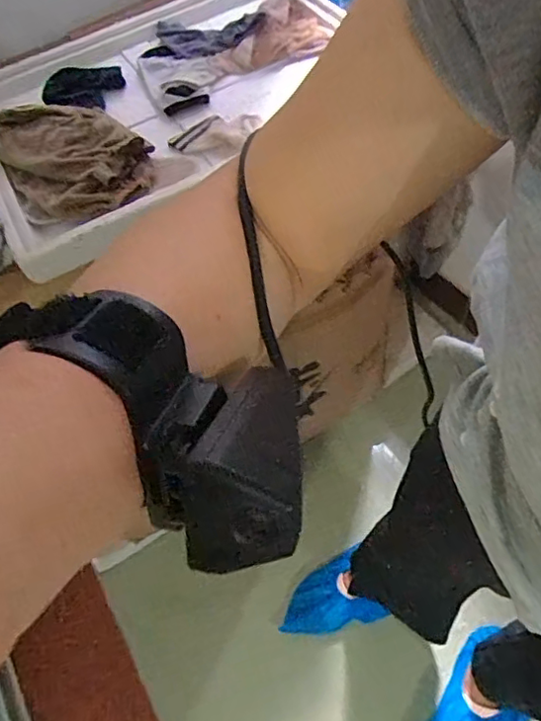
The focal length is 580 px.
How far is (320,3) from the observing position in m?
0.950

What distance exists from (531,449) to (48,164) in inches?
27.61

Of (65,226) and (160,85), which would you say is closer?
(65,226)

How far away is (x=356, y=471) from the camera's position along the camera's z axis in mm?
1393

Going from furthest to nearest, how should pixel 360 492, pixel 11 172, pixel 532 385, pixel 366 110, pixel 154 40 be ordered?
pixel 360 492, pixel 154 40, pixel 11 172, pixel 532 385, pixel 366 110

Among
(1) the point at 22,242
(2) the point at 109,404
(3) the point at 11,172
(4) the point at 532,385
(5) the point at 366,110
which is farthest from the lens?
(3) the point at 11,172

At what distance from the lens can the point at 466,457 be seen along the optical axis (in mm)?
410

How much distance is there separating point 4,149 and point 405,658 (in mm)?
1107

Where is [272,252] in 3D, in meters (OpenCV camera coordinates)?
(0.001, -0.048, 0.248)

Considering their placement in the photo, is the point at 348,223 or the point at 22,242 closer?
the point at 348,223

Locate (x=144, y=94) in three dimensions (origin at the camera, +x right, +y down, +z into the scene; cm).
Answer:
(-19.7, -41.8, 86.7)

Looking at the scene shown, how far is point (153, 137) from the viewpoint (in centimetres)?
78.9

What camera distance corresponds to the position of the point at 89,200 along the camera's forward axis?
0.713 m

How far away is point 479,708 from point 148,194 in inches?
38.24

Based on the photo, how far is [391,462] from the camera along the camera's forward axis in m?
1.373

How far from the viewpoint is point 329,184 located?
226 millimetres

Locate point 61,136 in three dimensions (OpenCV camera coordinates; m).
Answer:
(-0.284, -0.305, 0.758)

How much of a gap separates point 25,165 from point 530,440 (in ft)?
2.371

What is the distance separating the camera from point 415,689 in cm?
111.0

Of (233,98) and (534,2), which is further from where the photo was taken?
(233,98)

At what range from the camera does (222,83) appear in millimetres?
846

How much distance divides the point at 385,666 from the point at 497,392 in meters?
0.990

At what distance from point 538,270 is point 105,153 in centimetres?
65.9
